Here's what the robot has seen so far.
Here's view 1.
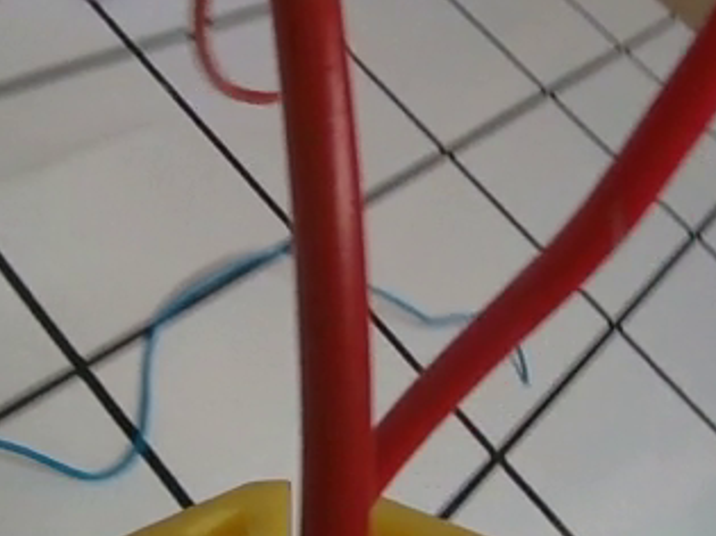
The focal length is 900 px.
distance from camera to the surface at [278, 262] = 31.1 cm.
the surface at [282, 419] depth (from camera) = 27.6 cm.
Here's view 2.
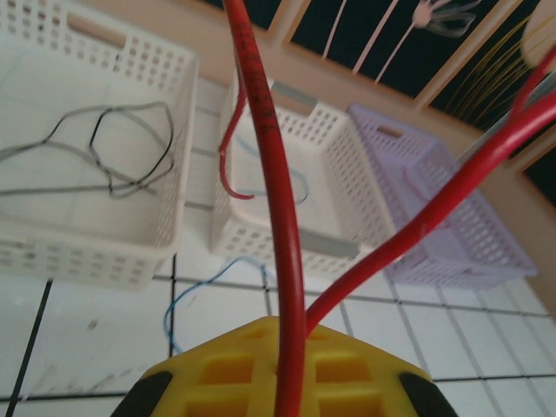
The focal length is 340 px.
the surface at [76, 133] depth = 38.3 cm.
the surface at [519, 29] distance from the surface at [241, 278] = 69.8 cm.
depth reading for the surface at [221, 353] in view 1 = 27.9 cm.
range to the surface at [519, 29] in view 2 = 64.0 cm.
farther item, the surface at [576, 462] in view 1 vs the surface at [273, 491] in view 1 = The surface at [576, 462] in view 1.
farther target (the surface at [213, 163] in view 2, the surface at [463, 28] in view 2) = The surface at [463, 28] in view 2.
